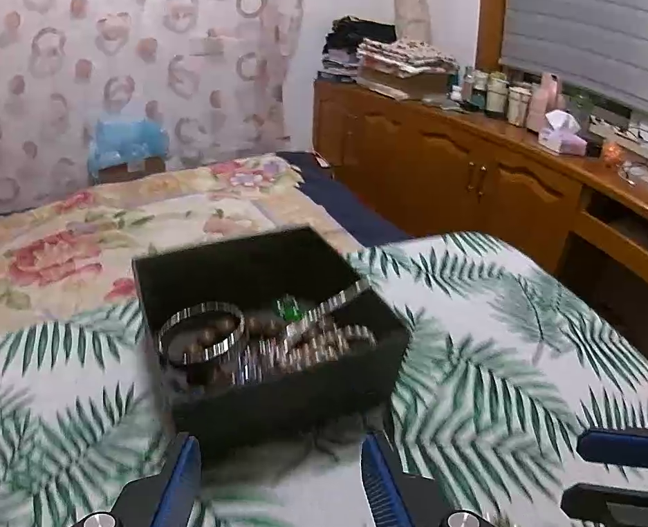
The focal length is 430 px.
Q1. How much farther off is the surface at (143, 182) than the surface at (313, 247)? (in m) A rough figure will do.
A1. 1.0 meters

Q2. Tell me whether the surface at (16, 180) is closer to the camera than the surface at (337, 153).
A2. Yes

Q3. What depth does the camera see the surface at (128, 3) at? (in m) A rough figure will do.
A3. 1.5 meters

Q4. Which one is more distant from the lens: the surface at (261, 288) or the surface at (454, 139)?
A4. The surface at (454, 139)

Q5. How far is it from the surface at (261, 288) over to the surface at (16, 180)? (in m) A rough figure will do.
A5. 1.9 meters

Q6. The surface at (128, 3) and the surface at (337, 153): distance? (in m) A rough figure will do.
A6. 1.3 meters

